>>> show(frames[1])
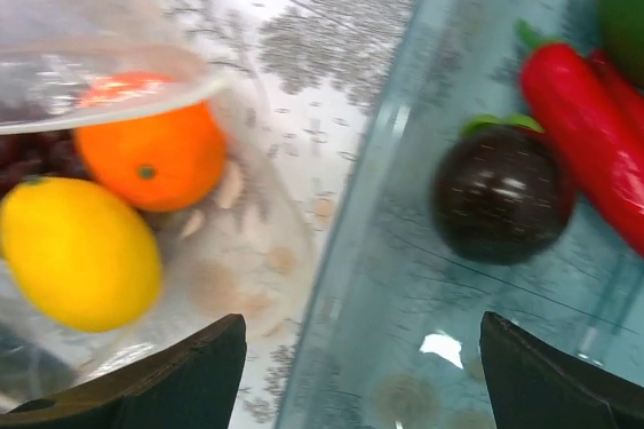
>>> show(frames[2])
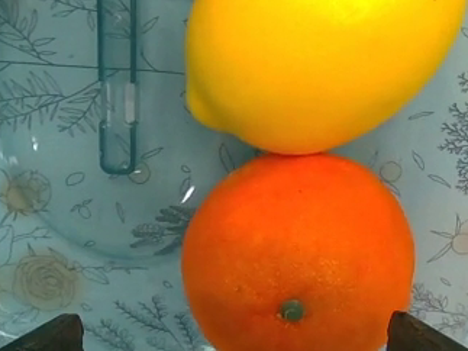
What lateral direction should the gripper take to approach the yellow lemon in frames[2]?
right
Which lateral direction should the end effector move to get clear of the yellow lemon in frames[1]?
right
